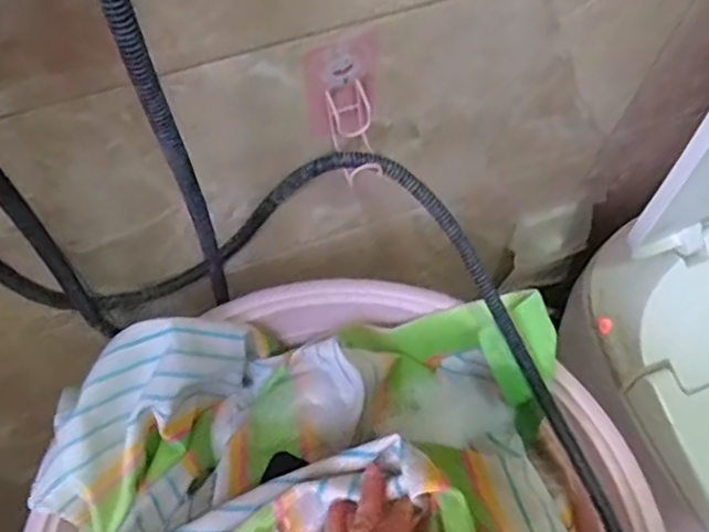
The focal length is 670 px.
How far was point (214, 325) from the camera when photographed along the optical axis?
2.015 ft

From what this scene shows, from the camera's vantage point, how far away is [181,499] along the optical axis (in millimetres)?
610

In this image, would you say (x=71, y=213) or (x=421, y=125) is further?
(x=421, y=125)

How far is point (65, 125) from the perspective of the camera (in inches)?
17.75

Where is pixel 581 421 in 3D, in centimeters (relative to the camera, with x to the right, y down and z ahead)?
(20.7, 14.2, 60.9)

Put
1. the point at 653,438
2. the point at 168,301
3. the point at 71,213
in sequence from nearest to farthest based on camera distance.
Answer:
the point at 71,213, the point at 168,301, the point at 653,438

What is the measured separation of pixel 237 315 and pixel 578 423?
12.96 inches

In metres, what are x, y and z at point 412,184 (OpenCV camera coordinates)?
(0.048, -0.067, 0.547)

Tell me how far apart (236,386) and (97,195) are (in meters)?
0.247

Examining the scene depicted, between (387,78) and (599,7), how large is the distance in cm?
19.3

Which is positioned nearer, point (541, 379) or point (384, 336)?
point (541, 379)

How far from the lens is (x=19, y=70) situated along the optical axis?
0.399 m

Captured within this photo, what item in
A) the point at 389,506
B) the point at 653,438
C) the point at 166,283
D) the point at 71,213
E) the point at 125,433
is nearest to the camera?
the point at 389,506

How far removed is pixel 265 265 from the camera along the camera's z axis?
0.742m

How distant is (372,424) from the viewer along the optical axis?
26.12 inches

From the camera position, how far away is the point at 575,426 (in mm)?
608

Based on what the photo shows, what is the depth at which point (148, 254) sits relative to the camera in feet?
2.026

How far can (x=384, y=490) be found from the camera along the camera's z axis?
0.471 metres

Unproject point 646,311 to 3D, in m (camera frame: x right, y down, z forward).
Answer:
(0.384, 0.060, 0.877)

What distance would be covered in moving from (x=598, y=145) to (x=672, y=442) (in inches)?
14.48

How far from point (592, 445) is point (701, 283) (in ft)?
1.189

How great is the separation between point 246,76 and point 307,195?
19.1 cm

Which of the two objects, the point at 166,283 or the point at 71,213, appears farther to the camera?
the point at 166,283
